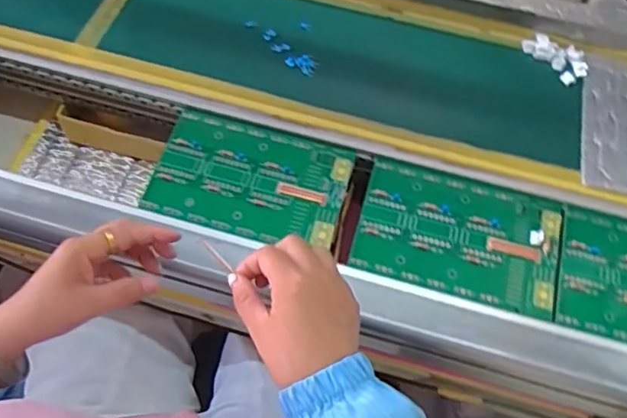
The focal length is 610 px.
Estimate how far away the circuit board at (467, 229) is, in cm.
55.5
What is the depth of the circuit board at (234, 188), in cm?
58.0
